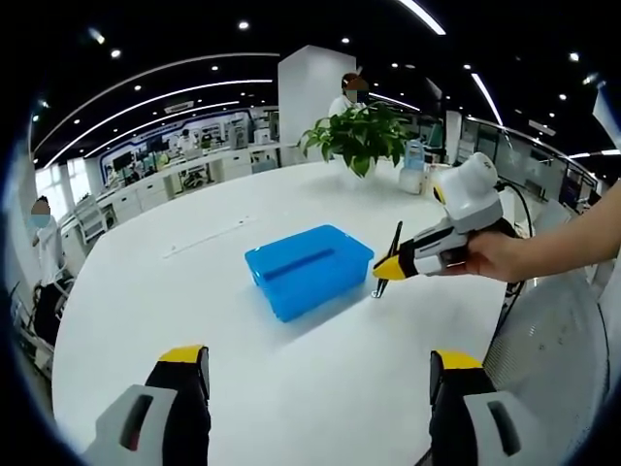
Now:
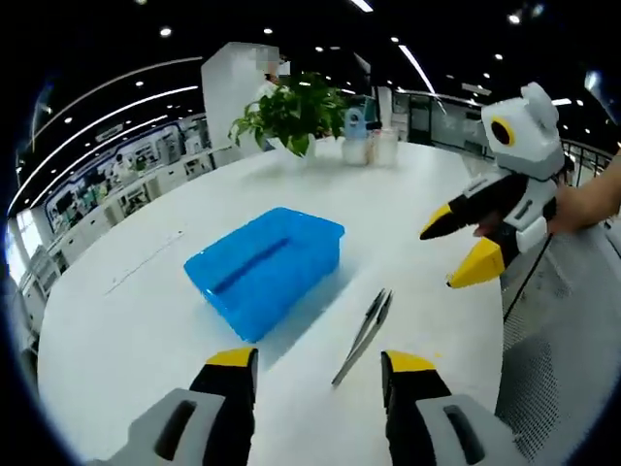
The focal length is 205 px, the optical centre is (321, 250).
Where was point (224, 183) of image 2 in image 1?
[287, 186]
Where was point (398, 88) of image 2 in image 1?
[468, 116]
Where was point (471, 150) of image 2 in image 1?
[531, 191]
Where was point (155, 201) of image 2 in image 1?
[219, 185]
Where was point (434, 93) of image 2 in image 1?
[502, 126]
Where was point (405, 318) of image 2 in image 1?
[401, 336]
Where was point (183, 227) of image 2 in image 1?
[244, 218]
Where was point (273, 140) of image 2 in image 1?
[337, 155]
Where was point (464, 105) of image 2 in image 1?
[529, 142]
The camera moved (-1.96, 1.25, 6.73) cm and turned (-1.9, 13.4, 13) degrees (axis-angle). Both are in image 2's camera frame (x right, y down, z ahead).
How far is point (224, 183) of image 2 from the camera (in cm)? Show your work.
Match in image 1: (287, 186)
Lens distortion: too large to triangulate
Depth by eye ≈ 63.6 cm
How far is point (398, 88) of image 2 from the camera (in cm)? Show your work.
Match in image 1: (468, 116)
Lens distortion: too large to triangulate
Depth by eye ≈ 422.9 cm
